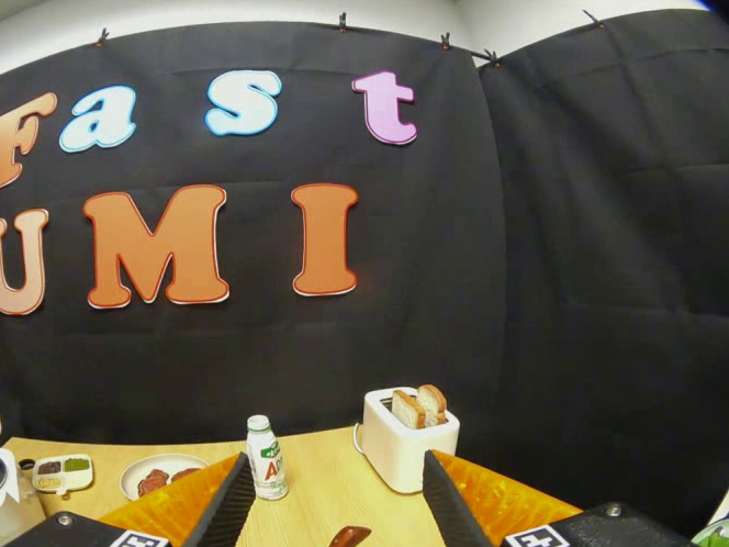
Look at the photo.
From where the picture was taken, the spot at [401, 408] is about 22.2 inches away.
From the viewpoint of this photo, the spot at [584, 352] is 29.1 inches away.
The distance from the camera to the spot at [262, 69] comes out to 30.1 inches.
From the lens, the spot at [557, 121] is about 31.4 inches away.
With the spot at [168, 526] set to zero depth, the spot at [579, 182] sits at 27.5 inches.
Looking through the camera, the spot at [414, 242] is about 36.5 inches away.
